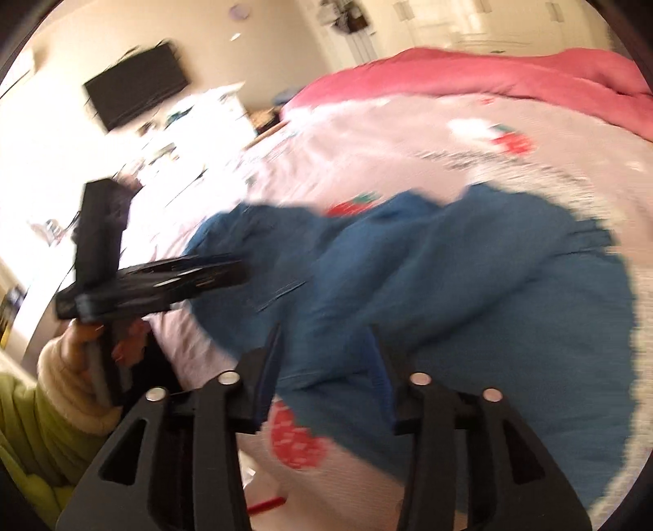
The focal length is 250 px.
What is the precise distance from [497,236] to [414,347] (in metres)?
0.104

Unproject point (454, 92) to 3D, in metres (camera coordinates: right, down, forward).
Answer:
(0.343, -0.464, 0.469)

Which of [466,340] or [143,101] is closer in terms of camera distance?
[466,340]

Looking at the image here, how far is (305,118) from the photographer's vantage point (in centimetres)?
78.5

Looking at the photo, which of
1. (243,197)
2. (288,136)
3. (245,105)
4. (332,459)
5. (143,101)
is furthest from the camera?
(245,105)

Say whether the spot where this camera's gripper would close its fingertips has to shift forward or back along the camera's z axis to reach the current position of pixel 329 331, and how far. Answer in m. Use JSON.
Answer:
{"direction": "forward", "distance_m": 0.040}

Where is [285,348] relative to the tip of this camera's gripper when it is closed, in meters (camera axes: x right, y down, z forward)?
(-0.029, 0.020, 0.042)

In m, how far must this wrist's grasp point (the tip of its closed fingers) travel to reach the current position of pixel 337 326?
0.041

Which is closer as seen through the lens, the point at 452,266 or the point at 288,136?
the point at 452,266

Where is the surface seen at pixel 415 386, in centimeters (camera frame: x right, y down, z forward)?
(2.9, 3.8, 7.1)

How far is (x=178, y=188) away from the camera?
1.292m

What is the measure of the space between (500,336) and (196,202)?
0.645 metres

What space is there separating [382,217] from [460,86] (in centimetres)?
58.0

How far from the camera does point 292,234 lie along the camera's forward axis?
25.6cm

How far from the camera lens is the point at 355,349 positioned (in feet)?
0.503

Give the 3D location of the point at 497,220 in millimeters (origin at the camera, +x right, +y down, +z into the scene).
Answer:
(135, -38, 158)

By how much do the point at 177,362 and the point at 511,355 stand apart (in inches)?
12.82

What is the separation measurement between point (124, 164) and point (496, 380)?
6.384ft

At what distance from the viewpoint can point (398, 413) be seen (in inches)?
2.51

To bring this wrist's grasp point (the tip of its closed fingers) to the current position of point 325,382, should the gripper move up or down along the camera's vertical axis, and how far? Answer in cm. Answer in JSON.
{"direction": "down", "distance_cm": 3.5}

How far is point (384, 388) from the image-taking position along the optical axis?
7.8cm

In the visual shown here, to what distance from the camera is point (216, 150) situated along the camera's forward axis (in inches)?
57.30

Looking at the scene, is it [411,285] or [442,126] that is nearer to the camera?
[411,285]

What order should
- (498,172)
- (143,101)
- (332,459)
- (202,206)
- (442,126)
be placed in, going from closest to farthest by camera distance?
(332,459), (498,172), (442,126), (202,206), (143,101)

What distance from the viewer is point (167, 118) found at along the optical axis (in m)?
1.297

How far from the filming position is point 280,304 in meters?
0.201

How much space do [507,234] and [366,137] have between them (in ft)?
1.241
